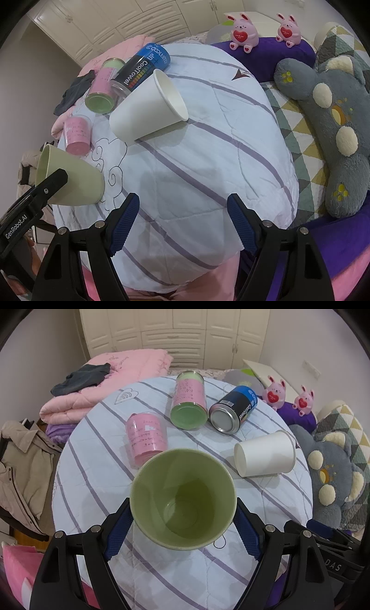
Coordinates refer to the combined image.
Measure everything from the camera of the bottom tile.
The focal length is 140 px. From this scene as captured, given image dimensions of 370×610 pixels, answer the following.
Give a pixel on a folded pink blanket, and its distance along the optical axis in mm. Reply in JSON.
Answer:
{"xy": [103, 385], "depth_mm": 672}

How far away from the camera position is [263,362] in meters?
1.324

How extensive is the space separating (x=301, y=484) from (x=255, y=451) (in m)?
0.146

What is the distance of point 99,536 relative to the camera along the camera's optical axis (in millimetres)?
66

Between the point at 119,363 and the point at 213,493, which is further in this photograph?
the point at 119,363

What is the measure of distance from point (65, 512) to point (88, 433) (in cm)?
17.7

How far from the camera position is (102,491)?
0.647 feet

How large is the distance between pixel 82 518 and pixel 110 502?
0.060 meters

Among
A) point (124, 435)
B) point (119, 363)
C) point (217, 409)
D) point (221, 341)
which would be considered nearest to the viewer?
point (217, 409)

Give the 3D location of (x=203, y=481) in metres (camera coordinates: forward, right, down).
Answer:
(0.139, 0.022, 0.019)

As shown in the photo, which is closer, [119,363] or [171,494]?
[171,494]

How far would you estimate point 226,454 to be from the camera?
23.6cm

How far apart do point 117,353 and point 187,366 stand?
3.136 ft

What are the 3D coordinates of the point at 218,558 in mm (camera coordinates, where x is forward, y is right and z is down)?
(151, 48, 126)

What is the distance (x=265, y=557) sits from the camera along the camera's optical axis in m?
0.050

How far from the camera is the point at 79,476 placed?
0.685 ft

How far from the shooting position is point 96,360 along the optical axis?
3.037 feet

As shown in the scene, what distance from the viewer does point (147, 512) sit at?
0.116m
